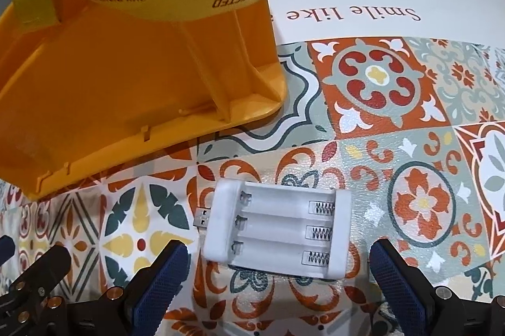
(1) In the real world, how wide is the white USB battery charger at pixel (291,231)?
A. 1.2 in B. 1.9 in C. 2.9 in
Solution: B
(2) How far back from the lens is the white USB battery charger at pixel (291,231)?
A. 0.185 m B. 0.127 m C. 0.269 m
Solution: B
